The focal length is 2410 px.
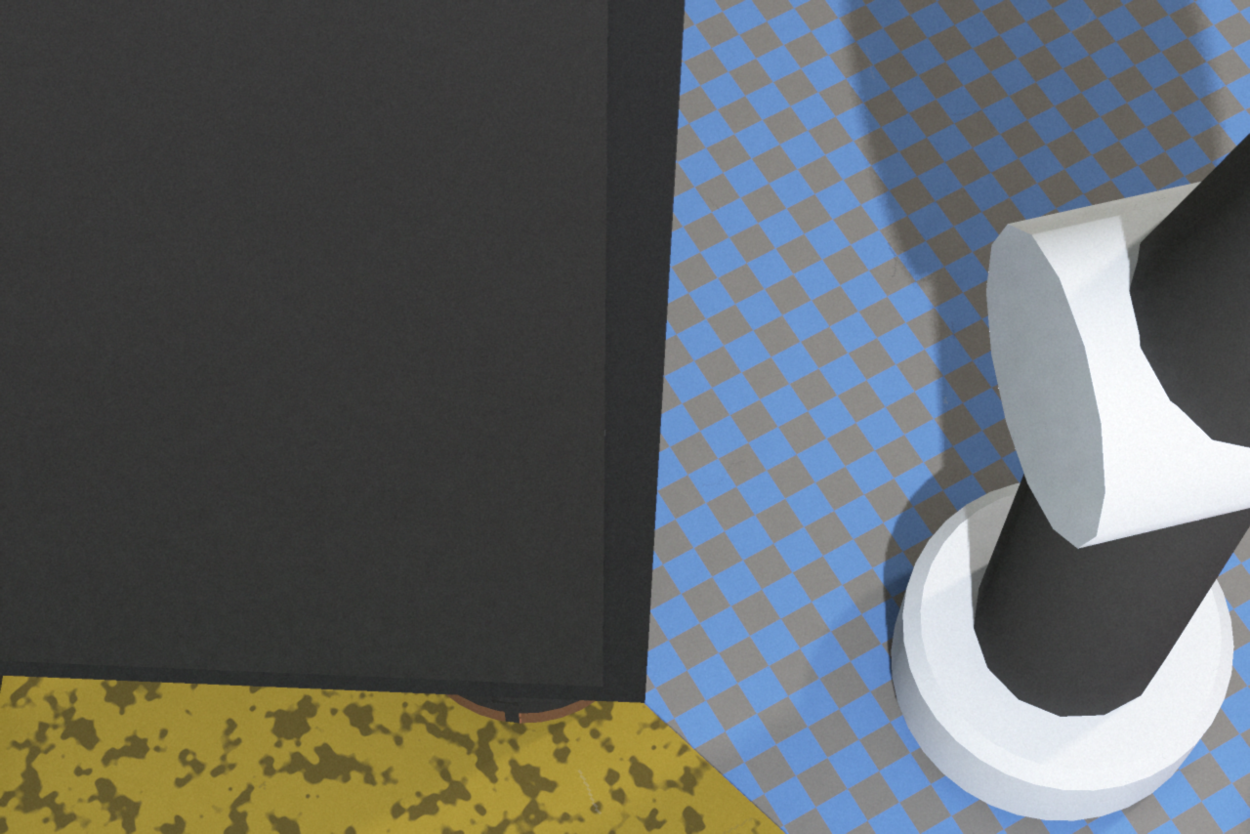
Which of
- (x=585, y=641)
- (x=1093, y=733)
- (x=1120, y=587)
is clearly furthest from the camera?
(x=1093, y=733)

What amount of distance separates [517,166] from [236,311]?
61 mm

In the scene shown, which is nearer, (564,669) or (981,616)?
(564,669)

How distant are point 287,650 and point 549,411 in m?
0.131

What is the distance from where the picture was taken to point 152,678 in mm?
511

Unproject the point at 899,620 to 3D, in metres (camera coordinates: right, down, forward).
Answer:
(0.071, 0.053, 0.621)

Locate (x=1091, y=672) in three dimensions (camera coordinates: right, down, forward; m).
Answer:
(0.110, 0.060, 0.568)

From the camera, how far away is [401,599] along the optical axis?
1.511ft

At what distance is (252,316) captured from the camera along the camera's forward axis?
35.7 centimetres

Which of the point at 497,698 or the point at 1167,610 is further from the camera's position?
the point at 497,698

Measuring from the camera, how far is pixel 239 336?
363 mm

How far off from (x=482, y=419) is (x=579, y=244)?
0.198ft

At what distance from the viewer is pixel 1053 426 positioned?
46.4 centimetres

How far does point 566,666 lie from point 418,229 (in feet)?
0.584

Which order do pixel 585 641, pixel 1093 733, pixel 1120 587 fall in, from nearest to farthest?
pixel 585 641, pixel 1120 587, pixel 1093 733

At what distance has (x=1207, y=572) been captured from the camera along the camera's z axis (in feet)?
1.706

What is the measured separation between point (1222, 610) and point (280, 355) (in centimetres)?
32.3

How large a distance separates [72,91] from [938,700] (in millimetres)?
351

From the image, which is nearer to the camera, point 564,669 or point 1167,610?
point 564,669

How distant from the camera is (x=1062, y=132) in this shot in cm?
71.2

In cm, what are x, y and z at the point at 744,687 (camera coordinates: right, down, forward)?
(3.2, 7.1, 63.7)

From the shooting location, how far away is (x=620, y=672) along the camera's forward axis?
0.495 metres

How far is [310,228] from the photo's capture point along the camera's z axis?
1.090 ft
